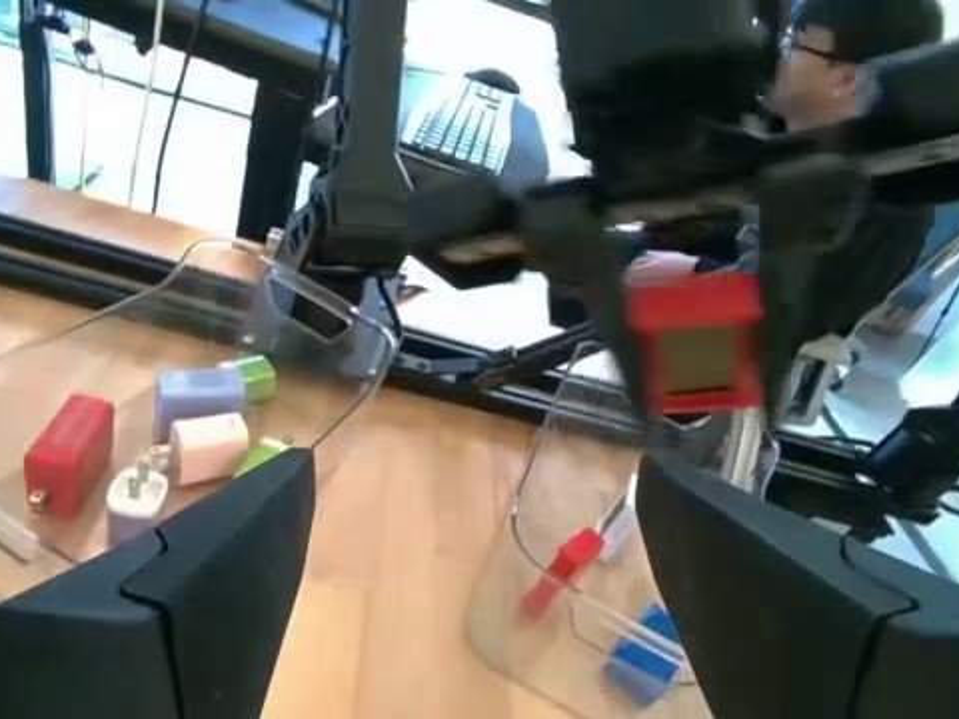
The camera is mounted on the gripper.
[request] Pick the item nearer the photo's left edge: the red block @ 68,456 or the small blue rectangular block @ 640,670?
[reply] the red block
[request] Which side of the red block @ 68,456 do I nudge, right or left, so it ends up closer to the middle of the image?
[reply] left
[request] If this image were split down the middle into two tiles, which tile would lack the small blue rectangular block @ 640,670, right or left?
[reply] left
[request] Suppose the image is mirrored top-to-bottom; is the small blue rectangular block @ 640,670 then positioned higher in it than the red block @ 68,456?
[reply] yes
